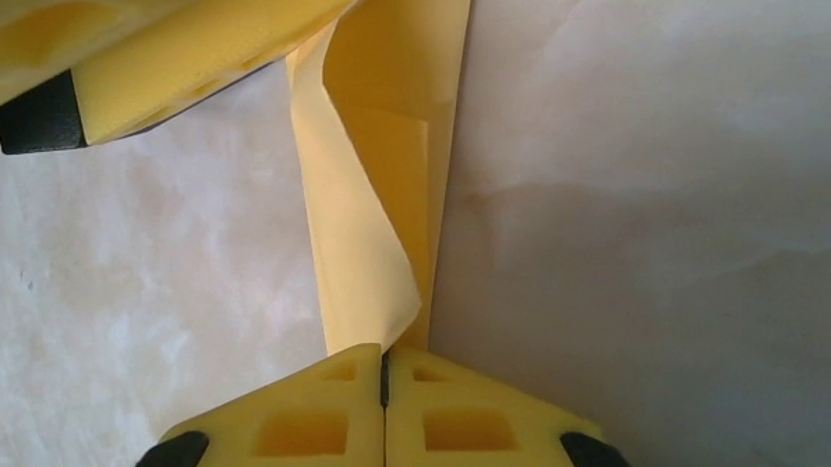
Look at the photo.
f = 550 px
1. Are you pointing at the paper located at <388, 162> closely enough that the miss is under 14 mm?
nope
2. How far is it, along the gripper's heading, from the fingertips to the paper located at <388, 162> in millimetres?
The paper located at <388, 162>: 12 mm.
